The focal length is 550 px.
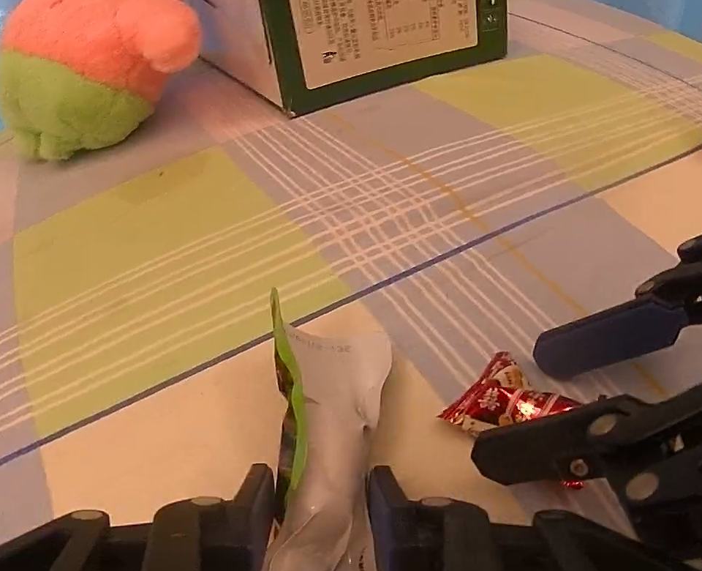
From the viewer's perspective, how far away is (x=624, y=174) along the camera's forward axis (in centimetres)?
28.8

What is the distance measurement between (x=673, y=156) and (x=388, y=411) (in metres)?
0.26

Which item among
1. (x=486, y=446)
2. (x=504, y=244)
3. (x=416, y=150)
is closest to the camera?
(x=486, y=446)

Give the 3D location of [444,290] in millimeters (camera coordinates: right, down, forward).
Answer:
(40, 2, 232)

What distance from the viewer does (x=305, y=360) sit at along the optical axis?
6.56 inches

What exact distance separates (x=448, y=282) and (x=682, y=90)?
1.062ft

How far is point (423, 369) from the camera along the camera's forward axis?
20.3 centimetres

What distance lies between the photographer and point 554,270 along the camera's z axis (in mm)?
236

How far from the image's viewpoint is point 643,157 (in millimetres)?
303

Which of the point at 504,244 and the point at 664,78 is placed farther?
the point at 664,78

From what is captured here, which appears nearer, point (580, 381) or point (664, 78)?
point (580, 381)

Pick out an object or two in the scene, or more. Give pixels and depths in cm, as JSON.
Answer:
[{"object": "pink plush", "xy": [96, 28], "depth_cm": 31.6}, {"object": "white pouch", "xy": [330, 438], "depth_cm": 14.7}, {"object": "green box", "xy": [381, 15], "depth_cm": 35.1}]

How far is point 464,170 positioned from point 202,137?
18.2 cm

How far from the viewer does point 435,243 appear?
0.26 meters

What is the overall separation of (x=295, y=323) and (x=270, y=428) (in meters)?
0.05

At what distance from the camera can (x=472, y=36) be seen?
15.58 inches

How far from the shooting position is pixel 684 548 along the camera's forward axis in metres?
0.08

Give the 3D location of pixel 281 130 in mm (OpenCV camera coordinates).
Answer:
(-45, -104, 352)
